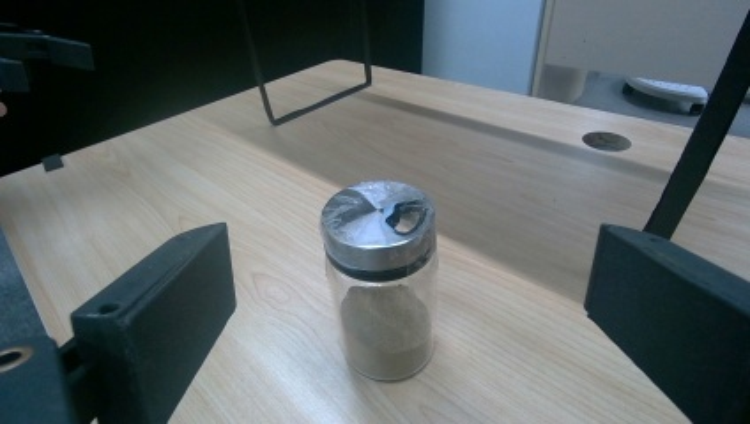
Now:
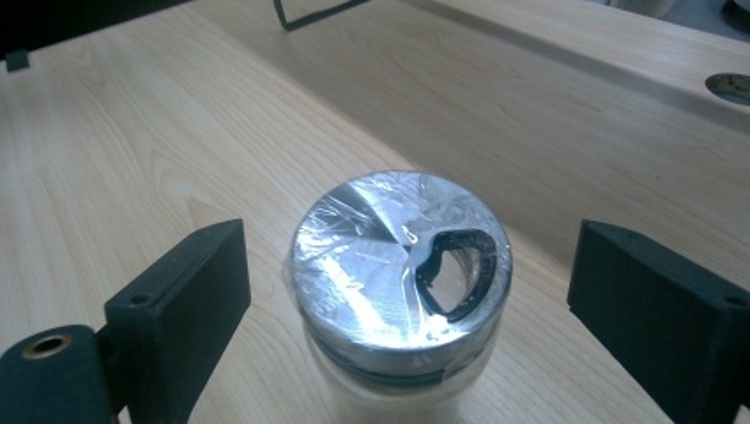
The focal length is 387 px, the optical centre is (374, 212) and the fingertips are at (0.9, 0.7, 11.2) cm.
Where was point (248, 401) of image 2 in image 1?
[281, 369]
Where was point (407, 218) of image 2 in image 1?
[380, 200]
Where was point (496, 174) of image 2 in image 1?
[443, 208]
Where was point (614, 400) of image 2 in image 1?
[534, 333]
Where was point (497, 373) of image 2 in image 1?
[455, 328]
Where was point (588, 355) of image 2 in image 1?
[515, 311]
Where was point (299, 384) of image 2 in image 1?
[318, 354]
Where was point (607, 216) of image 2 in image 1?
[522, 227]
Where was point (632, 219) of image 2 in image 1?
[539, 228]
